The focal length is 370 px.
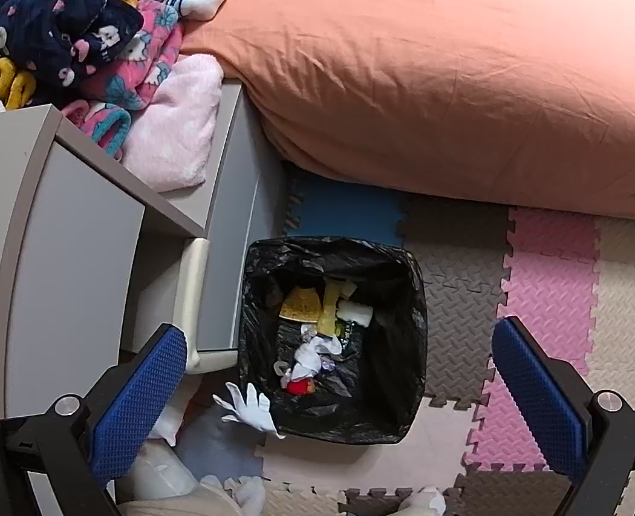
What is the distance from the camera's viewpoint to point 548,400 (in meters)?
0.076

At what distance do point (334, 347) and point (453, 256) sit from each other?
367 mm

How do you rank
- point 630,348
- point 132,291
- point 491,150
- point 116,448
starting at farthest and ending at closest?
1. point 630,348
2. point 491,150
3. point 132,291
4. point 116,448

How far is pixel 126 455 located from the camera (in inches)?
2.90

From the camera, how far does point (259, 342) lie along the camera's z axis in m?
0.704

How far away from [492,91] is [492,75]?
0.028 m

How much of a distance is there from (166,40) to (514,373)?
658mm

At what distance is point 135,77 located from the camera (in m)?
0.459

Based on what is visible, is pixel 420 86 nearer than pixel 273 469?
Yes

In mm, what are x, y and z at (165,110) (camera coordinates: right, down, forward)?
(-238, -221, 508)

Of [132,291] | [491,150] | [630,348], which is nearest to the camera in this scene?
[132,291]

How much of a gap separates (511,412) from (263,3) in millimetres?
1060

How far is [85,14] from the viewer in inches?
13.32

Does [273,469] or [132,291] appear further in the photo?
[273,469]

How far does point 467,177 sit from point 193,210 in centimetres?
56.6

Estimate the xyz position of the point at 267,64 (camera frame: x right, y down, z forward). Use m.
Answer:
(-0.086, -0.315, 0.549)

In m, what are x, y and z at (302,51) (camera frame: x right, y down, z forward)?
(-0.029, -0.333, 0.538)

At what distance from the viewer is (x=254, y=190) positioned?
0.735 m

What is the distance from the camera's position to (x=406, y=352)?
0.678 meters

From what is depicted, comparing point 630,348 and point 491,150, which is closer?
point 491,150

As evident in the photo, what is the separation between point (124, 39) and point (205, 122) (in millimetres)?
185

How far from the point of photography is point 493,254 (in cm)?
87.4

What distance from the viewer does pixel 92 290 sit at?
0.298 m
